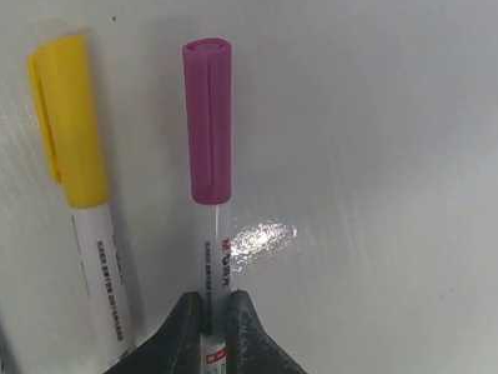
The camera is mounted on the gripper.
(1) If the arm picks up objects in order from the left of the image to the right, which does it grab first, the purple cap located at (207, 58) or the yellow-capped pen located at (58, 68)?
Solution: the yellow-capped pen
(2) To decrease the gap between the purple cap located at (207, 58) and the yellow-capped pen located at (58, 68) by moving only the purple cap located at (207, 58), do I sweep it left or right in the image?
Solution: left
